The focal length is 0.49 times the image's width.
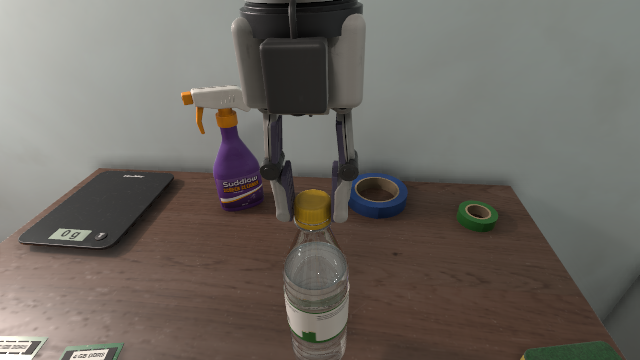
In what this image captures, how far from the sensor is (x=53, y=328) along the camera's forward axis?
1.332 ft

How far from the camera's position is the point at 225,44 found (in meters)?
0.560

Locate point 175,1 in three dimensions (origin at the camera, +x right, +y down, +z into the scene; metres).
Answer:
(-0.239, -0.295, 0.531)

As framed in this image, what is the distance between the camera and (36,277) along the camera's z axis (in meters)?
0.475

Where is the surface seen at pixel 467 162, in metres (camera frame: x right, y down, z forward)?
(0.291, -0.034, 0.632)

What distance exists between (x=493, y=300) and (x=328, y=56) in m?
0.407

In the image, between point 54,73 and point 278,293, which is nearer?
point 278,293

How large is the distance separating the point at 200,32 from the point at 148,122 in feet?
0.753

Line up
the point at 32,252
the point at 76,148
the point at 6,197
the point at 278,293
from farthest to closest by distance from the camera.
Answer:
the point at 6,197
the point at 76,148
the point at 32,252
the point at 278,293

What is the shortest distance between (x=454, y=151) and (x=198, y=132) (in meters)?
0.516

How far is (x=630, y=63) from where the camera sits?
0.505m

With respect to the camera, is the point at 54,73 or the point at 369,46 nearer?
the point at 369,46

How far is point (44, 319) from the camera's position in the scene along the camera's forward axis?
1.368 ft

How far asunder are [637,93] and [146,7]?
829mm

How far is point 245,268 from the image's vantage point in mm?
480

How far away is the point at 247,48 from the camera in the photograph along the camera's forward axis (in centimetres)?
17.2

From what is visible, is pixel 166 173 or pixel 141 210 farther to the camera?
pixel 166 173

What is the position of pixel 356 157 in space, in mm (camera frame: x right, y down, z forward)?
(27, -17, 237)

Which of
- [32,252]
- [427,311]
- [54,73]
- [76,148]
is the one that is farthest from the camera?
[76,148]

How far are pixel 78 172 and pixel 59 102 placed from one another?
0.581 feet

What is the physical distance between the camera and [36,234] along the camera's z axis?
52.7 centimetres

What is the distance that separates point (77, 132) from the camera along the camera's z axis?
69.8 centimetres

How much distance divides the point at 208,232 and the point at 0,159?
24.75 inches
